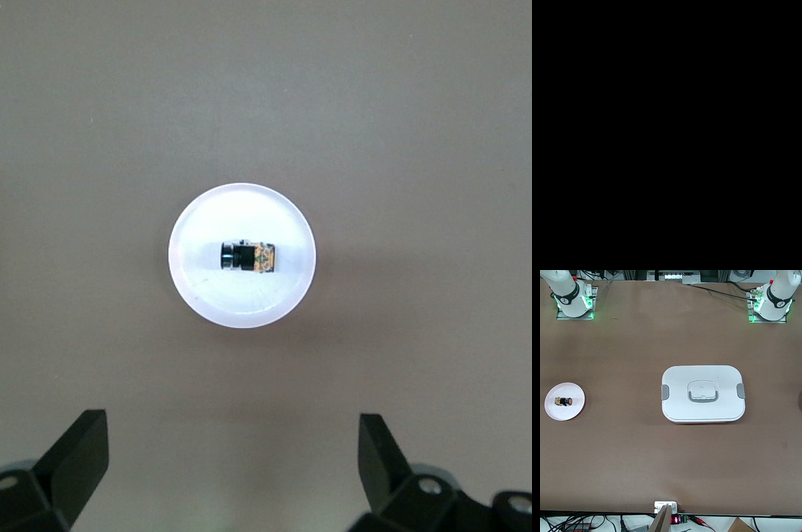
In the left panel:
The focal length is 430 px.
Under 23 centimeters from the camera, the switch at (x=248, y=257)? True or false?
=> false
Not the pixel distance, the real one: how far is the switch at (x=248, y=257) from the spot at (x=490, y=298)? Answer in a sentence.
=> From the switch at (x=248, y=257) to the spot at (x=490, y=298) it is 32.4 centimeters.
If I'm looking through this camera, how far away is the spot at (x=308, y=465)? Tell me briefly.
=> The spot at (x=308, y=465) sits 61.4 centimeters from the camera.
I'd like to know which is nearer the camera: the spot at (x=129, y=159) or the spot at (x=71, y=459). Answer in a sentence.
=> Of the spot at (x=129, y=159) and the spot at (x=71, y=459), the one in front from the camera's view is the spot at (x=71, y=459).
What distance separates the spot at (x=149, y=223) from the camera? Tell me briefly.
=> The camera depth at the spot at (x=149, y=223) is 55.3 centimeters.
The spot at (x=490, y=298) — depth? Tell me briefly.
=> The spot at (x=490, y=298) sits 56.3 centimeters from the camera.
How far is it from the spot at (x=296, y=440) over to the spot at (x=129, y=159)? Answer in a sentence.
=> The estimated distance from the spot at (x=129, y=159) to the spot at (x=296, y=440) is 44.3 centimeters.
